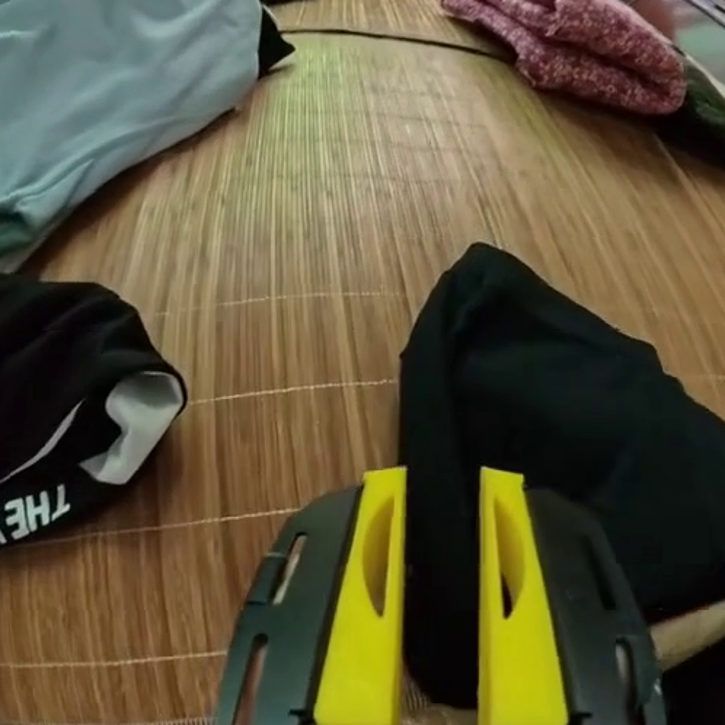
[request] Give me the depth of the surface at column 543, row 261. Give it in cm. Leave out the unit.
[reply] 33.4
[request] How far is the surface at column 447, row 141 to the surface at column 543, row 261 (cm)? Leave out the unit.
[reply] 17.4
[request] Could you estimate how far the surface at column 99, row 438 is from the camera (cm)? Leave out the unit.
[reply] 20.3
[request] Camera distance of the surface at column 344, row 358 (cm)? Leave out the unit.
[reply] 26.2
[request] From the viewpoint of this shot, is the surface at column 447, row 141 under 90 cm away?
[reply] Yes.
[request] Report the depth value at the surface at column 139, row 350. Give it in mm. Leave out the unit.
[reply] 217
